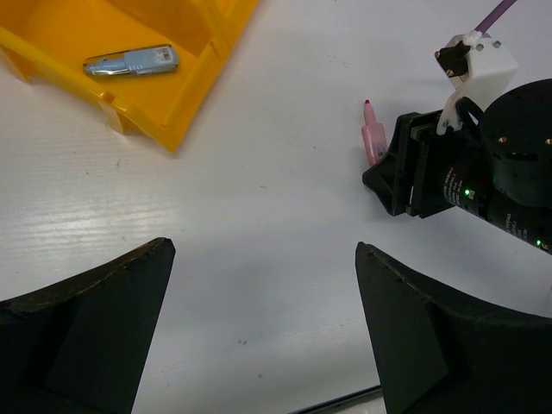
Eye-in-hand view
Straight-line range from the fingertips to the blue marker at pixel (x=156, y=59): 0.256 meters.
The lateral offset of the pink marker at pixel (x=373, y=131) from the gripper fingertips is 0.118 meters to the right.
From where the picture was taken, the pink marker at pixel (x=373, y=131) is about 0.400 meters away.
